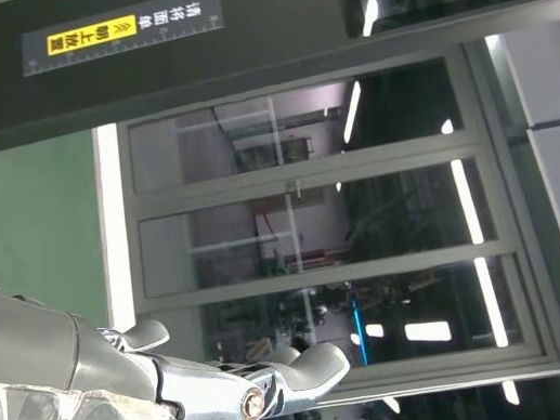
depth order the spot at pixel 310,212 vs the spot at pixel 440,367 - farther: the spot at pixel 310,212
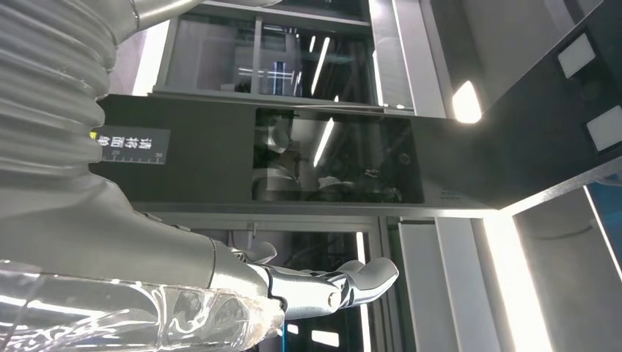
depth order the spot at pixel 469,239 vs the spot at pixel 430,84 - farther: the spot at pixel 430,84
